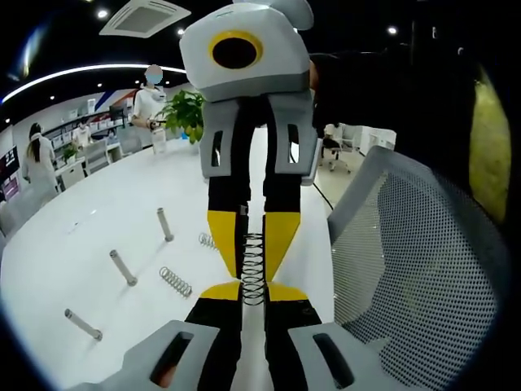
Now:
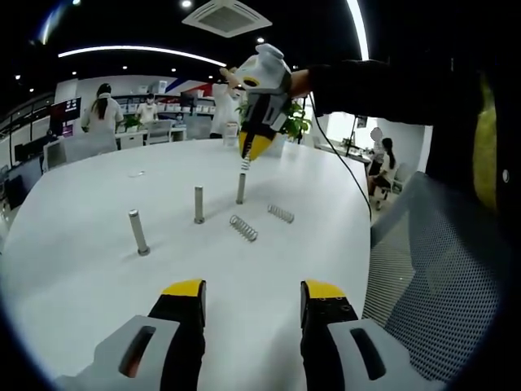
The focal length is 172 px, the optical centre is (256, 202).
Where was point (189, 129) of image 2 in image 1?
[124, 143]
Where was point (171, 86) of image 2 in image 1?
[100, 102]
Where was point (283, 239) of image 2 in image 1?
[223, 280]
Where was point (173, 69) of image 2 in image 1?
[99, 84]
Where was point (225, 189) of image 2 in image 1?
[152, 222]
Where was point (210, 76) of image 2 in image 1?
[136, 81]
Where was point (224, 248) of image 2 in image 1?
[162, 314]
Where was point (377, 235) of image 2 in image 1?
[336, 227]
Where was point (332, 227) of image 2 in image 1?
hidden
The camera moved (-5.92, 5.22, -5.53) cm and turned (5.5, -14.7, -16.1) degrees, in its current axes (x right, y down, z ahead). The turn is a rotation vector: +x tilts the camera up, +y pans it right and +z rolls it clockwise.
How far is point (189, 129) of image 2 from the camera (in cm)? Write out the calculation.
In image 1: (124, 143)
Lens distortion: too large to triangulate
Depth ≈ 252.3 cm
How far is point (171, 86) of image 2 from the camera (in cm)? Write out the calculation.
In image 1: (100, 102)
Lens distortion: too large to triangulate
Depth ≈ 395.9 cm
